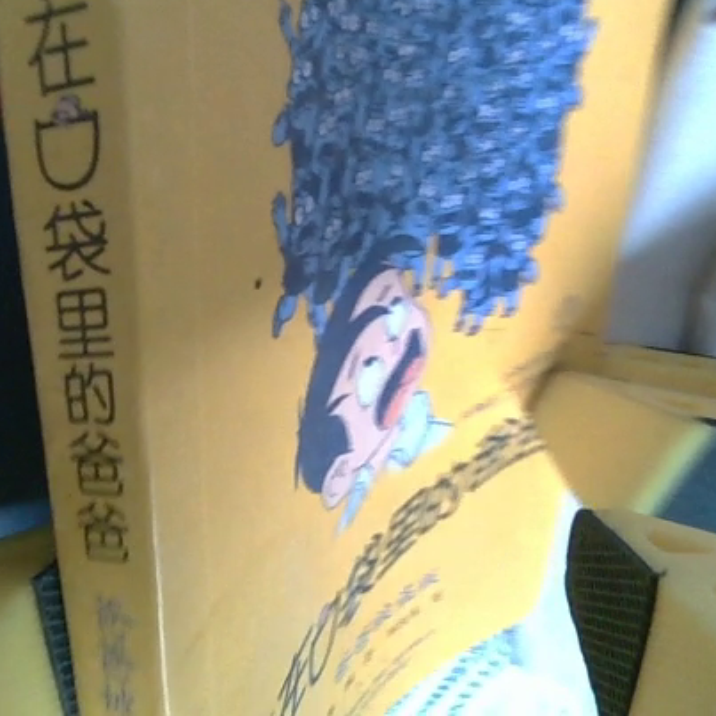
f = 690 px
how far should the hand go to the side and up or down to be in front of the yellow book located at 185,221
Left 1.5 centimeters; up 5.0 centimeters
